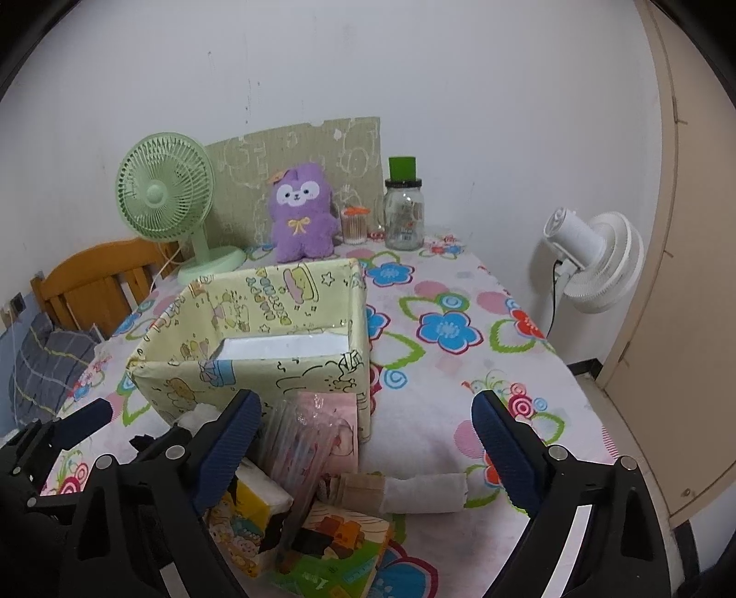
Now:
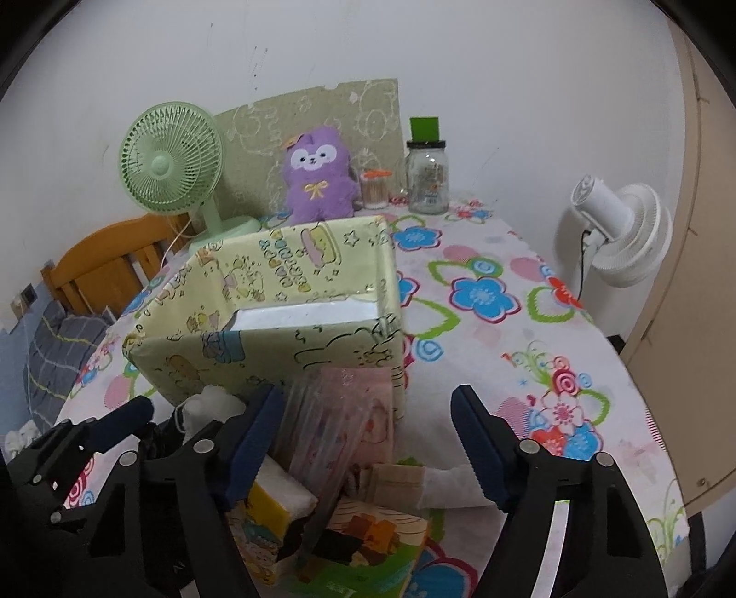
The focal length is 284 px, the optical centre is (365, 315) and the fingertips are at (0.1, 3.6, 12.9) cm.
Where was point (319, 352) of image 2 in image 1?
[296, 380]
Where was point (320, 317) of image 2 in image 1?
[298, 348]
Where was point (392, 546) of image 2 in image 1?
[358, 542]
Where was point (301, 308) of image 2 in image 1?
[282, 340]
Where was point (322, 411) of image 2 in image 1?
[298, 427]
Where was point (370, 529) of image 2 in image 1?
[339, 528]
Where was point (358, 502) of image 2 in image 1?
[328, 506]
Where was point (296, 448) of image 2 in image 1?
[276, 457]
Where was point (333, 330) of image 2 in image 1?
[308, 362]
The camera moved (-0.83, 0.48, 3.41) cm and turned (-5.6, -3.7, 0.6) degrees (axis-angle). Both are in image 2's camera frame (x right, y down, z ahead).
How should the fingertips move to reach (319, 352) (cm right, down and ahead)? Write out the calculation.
Match in image 1: (296, 380)
Lens distortion: small
With the camera's turn undone = (296, 380) rotated by (5.6, 3.7, -0.6) degrees = (317, 351)
Disparity in x = 317 - 319 = -2 px, too small to triangulate
Depth ≈ 14.5 cm
Right of the camera = (x - centre x) · depth / focal length = (319 - 365) · 14.5 / 284 = -2.3 cm
Down from the camera = (y - centre y) · depth / focal length = (352 - 315) · 14.5 / 284 = 1.9 cm
Offset = (right, down, depth) - fingertips = (-2.3, 1.9, 14.5) - (0.1, 3.6, 12.9) = (-2.4, -1.7, 1.6) cm
Between the fingers? no
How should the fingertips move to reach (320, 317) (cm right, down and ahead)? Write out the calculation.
Match in image 1: (298, 348)
Lens distortion: small
With the camera's turn undone = (298, 348) rotated by (5.6, 3.7, -0.6) degrees = (318, 320)
Disparity in y = 320 - 317 = 3 px, too small to triangulate
Depth ≈ 28.7 cm
Right of the camera = (x - centre x) · depth / focal length = (320 - 365) · 28.7 / 284 = -4.5 cm
Down from the camera = (y - centre y) · depth / focal length = (317 - 315) · 28.7 / 284 = 0.2 cm
Offset = (right, down, depth) - fingertips = (-4.5, 0.2, 28.7) - (0.1, 3.6, 12.9) = (-4.6, -3.4, 15.8) cm
Between the fingers? no
